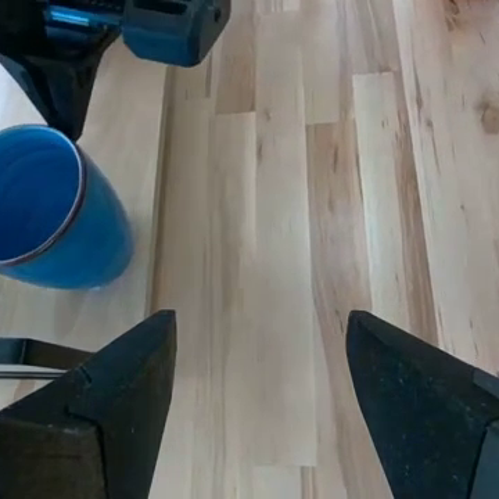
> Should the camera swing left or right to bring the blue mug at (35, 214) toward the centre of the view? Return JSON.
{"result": "left"}
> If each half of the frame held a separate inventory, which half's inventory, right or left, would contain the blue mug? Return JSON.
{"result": "left"}
